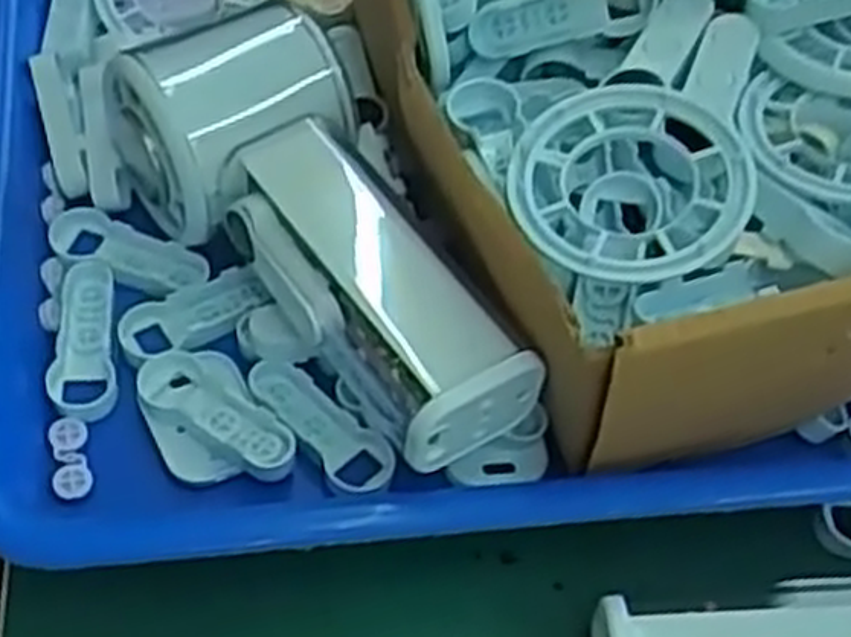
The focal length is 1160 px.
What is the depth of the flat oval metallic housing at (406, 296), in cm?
31.0
